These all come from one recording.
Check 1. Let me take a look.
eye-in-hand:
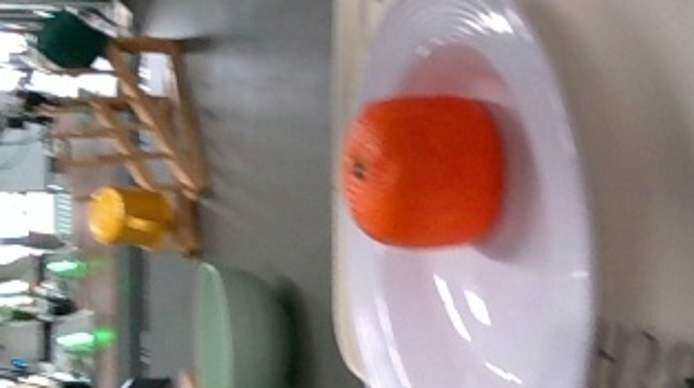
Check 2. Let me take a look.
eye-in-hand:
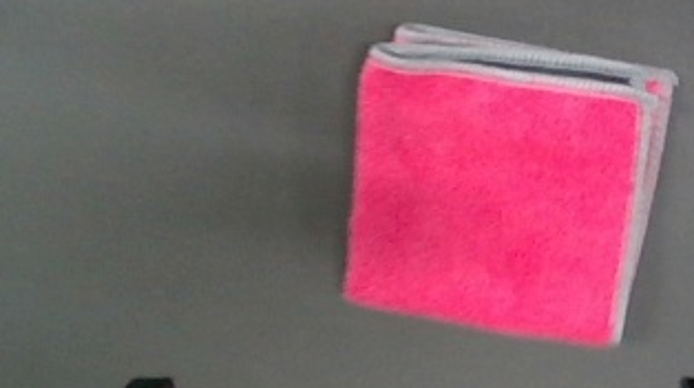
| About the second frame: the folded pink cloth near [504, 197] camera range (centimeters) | 35.5 |
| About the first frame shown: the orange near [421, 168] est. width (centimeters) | 6.9 |
